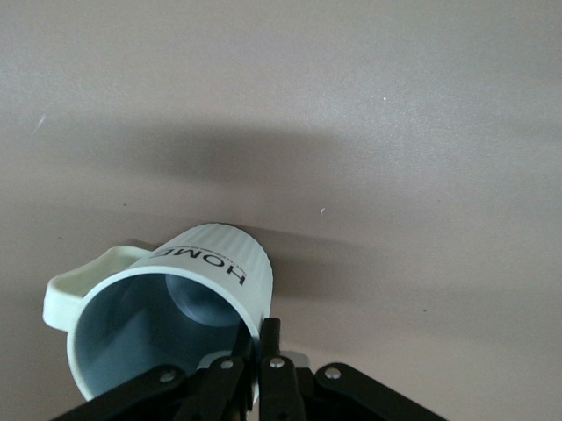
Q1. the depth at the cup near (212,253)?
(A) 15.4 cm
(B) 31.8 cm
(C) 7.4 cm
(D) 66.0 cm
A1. A

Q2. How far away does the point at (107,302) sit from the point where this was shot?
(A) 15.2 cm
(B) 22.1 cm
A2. A

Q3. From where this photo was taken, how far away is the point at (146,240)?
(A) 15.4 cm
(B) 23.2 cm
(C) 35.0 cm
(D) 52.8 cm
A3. B

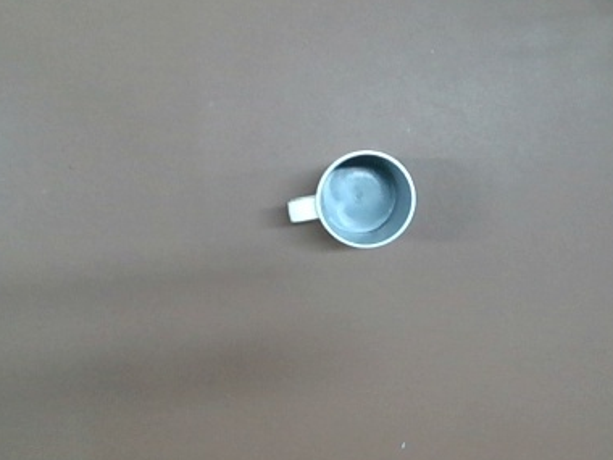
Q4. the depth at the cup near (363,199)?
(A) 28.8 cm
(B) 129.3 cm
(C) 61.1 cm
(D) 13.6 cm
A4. C

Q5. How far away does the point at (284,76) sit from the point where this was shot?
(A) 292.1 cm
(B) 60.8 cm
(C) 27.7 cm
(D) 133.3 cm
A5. B

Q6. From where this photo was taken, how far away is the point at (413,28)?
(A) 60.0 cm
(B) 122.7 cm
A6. A

